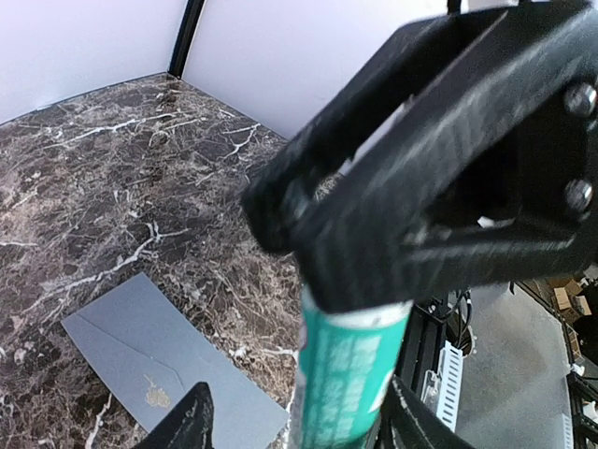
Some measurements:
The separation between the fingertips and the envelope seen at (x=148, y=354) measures 23 centimeters.
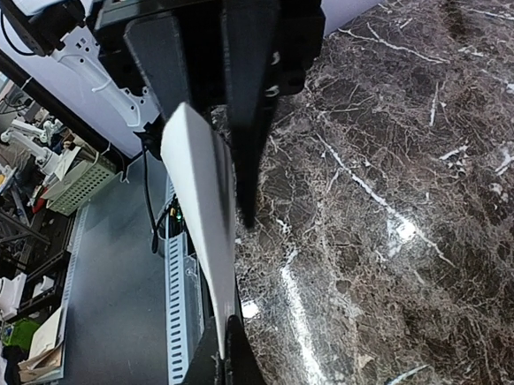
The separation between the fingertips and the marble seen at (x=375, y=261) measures 25 centimeters.
